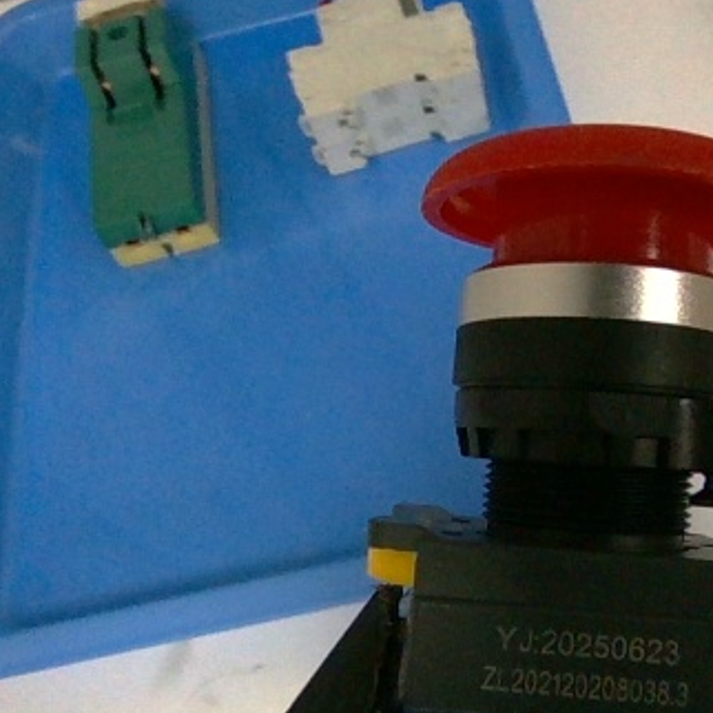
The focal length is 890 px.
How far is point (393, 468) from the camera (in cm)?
32.2
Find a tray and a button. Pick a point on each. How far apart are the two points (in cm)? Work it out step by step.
Tray: pixel (52, 528), depth ~ 33.0 cm
Button: pixel (607, 218), depth ~ 7.9 cm
Gap in the image plane ~ 18.0 cm
Depth gap = 33.0 - 7.9 = 25.1 cm
Total distance = sqrt(gap in the image plane**2 + depth gap**2) = sqrt(18.0**2 + 25.1**2) = 30.9 cm
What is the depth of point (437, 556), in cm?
7.5
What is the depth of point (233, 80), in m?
0.430
